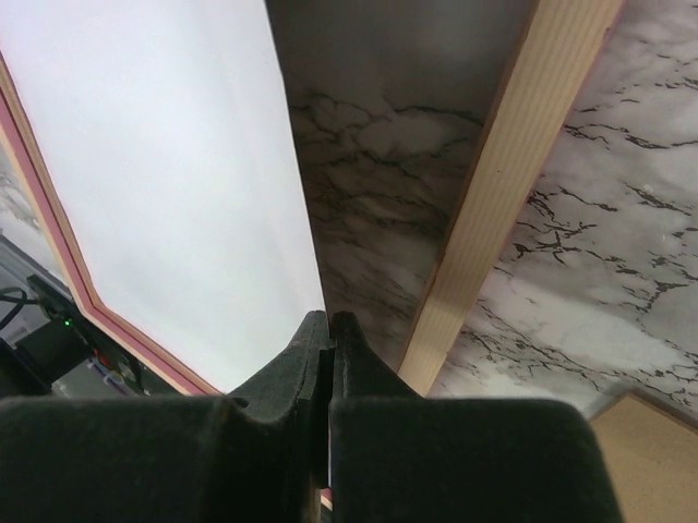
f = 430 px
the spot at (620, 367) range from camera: 14.8 cm
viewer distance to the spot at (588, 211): 12.6 cm
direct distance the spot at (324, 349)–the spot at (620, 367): 11.0 cm
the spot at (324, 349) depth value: 10.4 cm
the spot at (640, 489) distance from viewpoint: 16.9 cm
